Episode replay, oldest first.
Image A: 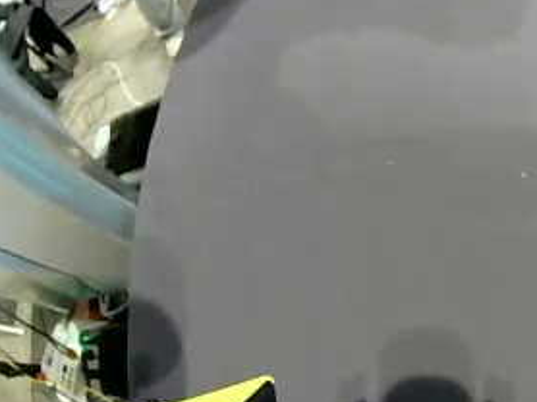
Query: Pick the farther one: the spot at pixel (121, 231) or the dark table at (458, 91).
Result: spot at pixel (121, 231)
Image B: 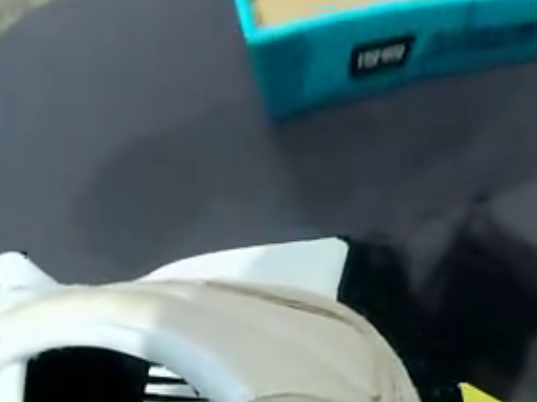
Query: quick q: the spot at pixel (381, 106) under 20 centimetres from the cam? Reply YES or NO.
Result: NO
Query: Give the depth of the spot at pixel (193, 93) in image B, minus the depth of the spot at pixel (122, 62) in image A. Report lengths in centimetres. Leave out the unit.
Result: -147.9
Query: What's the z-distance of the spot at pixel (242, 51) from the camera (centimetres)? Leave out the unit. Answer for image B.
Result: 42.5
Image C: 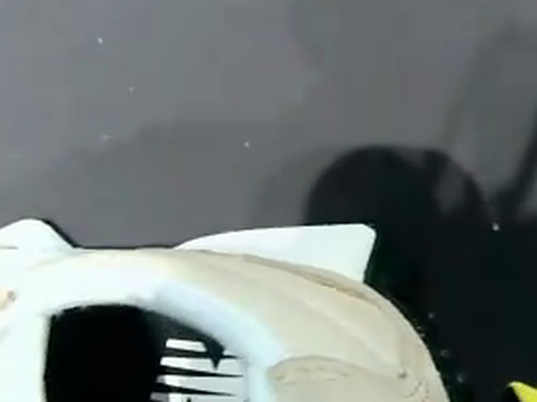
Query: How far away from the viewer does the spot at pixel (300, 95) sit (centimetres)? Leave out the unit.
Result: 15.5
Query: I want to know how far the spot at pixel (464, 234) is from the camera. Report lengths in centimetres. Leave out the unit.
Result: 13.9
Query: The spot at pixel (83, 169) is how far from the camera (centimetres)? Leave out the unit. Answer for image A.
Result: 71.1
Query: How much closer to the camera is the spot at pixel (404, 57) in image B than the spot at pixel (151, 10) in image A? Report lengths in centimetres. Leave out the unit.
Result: 122.2
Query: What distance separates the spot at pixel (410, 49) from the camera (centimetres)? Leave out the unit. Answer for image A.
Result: 36.3
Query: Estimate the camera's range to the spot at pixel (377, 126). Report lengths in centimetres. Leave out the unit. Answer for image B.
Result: 38.7
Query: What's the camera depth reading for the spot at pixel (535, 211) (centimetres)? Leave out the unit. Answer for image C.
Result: 13.3
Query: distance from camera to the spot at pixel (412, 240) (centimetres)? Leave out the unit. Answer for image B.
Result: 35.8
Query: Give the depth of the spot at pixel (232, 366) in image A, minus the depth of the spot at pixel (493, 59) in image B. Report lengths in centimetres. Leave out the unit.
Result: -5.8
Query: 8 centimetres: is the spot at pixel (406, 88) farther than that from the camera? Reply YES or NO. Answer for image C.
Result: YES
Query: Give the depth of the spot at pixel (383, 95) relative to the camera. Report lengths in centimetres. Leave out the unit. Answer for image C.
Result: 14.9
